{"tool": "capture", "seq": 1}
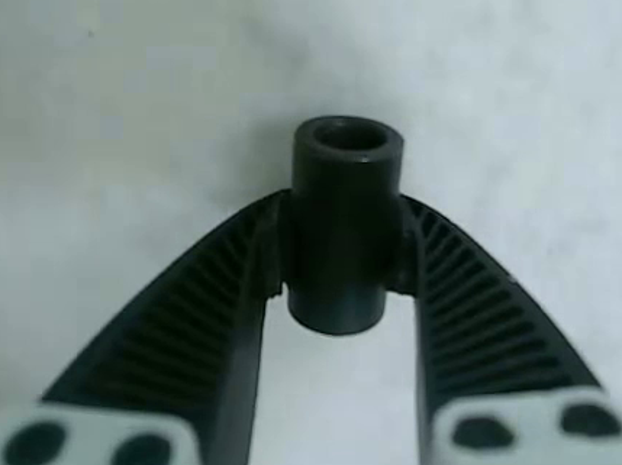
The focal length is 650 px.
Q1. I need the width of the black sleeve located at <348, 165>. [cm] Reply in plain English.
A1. About 2.2cm.

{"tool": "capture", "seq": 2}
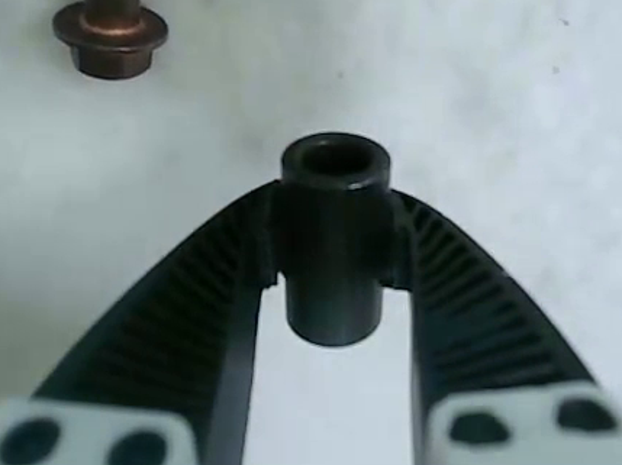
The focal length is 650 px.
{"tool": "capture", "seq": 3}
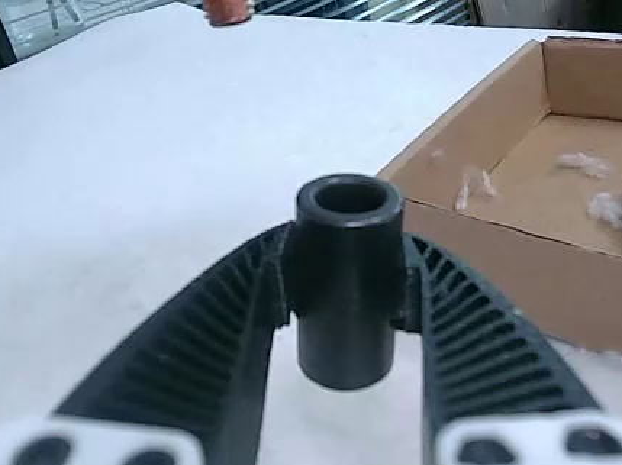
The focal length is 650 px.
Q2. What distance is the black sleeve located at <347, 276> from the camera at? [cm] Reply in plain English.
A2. Somewhere near 11.3cm.

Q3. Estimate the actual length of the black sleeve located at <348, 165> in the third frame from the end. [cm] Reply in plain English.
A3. Probably 4.4cm.

